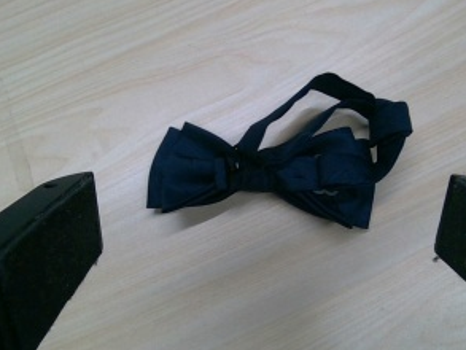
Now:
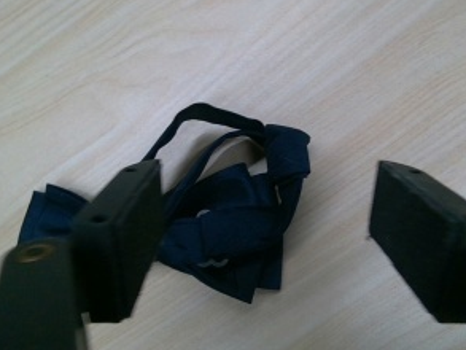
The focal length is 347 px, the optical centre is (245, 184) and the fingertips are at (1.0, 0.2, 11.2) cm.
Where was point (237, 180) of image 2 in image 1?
[342, 140]
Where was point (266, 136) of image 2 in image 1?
[375, 106]
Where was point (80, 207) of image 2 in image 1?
[212, 142]
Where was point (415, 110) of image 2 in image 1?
out of view
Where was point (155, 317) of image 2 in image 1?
[257, 240]
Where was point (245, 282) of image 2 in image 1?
[347, 213]
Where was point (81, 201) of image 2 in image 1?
[213, 137]
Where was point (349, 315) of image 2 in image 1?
[420, 258]
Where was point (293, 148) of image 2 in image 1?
[398, 114]
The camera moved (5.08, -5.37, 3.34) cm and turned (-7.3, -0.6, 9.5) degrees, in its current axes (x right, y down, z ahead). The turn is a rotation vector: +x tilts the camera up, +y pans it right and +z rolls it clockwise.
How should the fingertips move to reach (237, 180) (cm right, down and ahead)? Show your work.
Same point in image 1: (342, 140)
Lens distortion: small
With the camera's turn undone = (342, 140) rotated by (7.3, 0.6, -9.5) degrees = (336, 78)
Parallax in y = 78 - 180 = -102 px
Pixels from centre = 78 - 184 = -106 px
Depth = (focal length × move down - pixels from centre × move ahead) / parallax = (347 × (-5.37) - (-106) × 3.34) / (-102) = (-1863.39 - (-354.04)) / (-102) = -1509.35 / (-102) = 14.8 cm
Right of the camera = (x - centre x) × depth / focal length = (237 - 245) × 14.8 / 347 = -0.3 cm
Down from the camera = (y - centre y) × depth / focal length = (180 - 184) × 14.8 / 347 = -0.2 cm
Offset = (right, down, depth) - fingertips = (-0.3, -0.2, 14.8) - (1.0, 0.2, 11.2) = (-1.3, -0.4, 3.6) cm
If I closed now, would that point be between the fingertips? no
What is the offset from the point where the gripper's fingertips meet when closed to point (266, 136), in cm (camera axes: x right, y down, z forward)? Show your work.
Same point in image 1: (375, 106)
Lens distortion: small
With the camera's turn undone = (375, 106) rotated by (7.3, 0.6, -9.5) degrees = (366, 36)
Parallax in x = 366 - 266 = 100 px
Pixels from centre = 366 - 245 = 121 px
Depth = (focal length × move right - pixels from centre × move ahead) / parallax = (347 × 5.08 - 121 × 3.34) / 100 = (1762.76 - 404.14) / 100 = 1358.62 / 100 = 13.6 cm
Right of the camera = (x - centre x) × depth / focal length = (266 - 245) × 13.6 / 347 = 0.8 cm
Down from the camera = (y - centre y) × depth / focal length = (136 - 184) × 13.6 / 347 = -1.9 cm
Offset = (right, down, depth) - fingertips = (0.8, -1.9, 13.6) - (1.0, 0.2, 11.2) = (-0.2, -2.1, 2.4) cm
If I closed now, would that point be between the fingertips? no
